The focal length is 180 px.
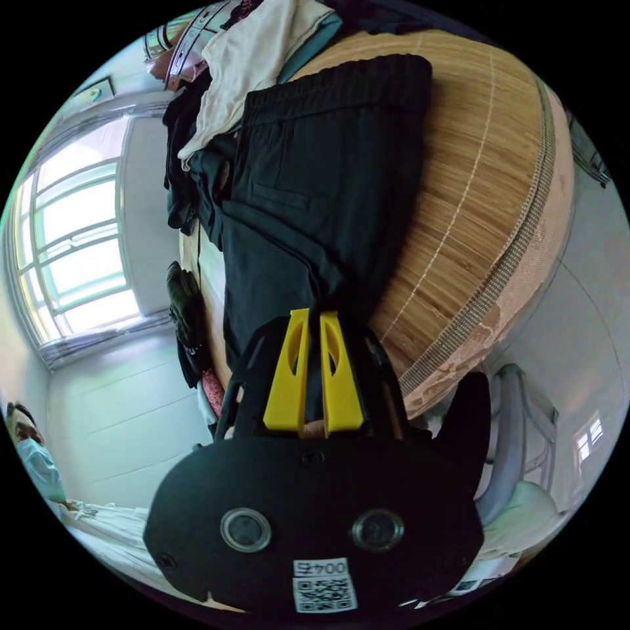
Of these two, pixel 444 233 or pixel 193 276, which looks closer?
pixel 444 233

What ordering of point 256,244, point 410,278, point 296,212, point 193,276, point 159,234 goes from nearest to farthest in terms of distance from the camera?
point 410,278, point 296,212, point 256,244, point 193,276, point 159,234

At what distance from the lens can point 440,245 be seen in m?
0.09

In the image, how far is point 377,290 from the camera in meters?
0.12

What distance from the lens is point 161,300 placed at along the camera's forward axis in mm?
1670

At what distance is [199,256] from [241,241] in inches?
18.41

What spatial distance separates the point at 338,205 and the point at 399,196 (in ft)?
0.15

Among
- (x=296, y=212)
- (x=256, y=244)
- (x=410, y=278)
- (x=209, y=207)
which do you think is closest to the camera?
(x=410, y=278)

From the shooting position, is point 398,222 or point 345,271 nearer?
point 398,222

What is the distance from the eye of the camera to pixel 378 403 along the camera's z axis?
0.214ft

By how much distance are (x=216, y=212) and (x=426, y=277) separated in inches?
15.34

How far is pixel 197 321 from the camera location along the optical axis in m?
0.68

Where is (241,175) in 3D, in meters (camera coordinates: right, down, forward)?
(-0.106, -0.203, 0.201)

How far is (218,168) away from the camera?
0.713 feet

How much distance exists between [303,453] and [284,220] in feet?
0.62

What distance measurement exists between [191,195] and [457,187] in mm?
647

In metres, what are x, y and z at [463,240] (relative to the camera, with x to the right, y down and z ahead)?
(0.080, -0.042, 0.075)

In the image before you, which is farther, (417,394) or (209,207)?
(209,207)

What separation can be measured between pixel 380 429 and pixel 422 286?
0.09 meters

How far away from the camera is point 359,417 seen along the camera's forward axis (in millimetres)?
61

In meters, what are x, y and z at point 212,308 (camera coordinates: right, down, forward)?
(-0.345, -0.032, 0.551)

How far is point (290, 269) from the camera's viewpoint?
0.17 metres

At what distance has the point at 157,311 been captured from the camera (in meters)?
1.70
